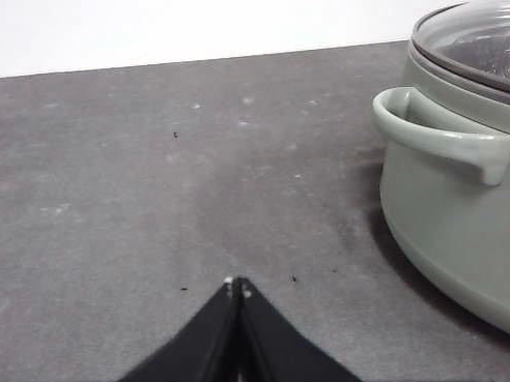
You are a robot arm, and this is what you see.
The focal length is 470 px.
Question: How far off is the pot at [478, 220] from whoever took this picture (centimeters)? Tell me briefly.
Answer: The estimated depth of the pot at [478, 220] from the camera is 24 centimeters.

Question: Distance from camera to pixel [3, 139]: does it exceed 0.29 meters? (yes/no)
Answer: yes

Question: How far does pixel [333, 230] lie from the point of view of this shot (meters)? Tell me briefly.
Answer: From the lens, pixel [333, 230] is about 0.36 meters away.

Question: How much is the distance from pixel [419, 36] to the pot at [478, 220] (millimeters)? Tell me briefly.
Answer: Pixel [419, 36] and the pot at [478, 220] sit about 122 millimeters from each other.

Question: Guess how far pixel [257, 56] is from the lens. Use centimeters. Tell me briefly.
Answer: Measured from the camera, pixel [257, 56] is 75 centimeters away.

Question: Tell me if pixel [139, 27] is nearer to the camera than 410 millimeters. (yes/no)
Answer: no

